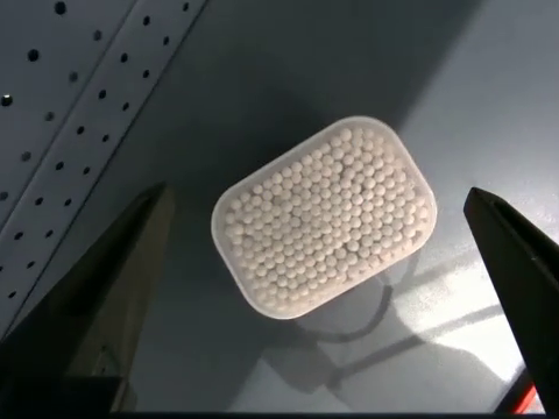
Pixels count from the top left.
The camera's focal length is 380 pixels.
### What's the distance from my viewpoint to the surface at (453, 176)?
22.9 centimeters

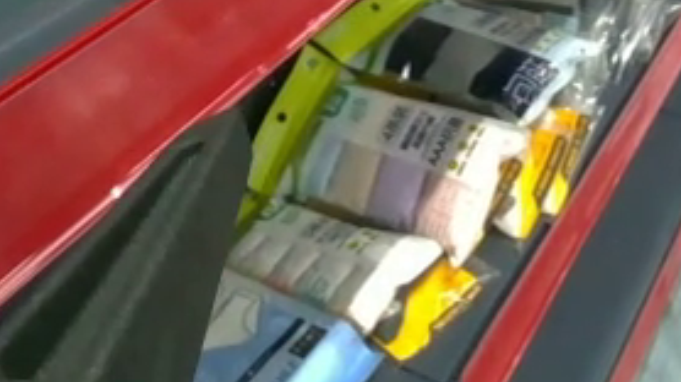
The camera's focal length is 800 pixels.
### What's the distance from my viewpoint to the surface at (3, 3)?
23.9 centimeters

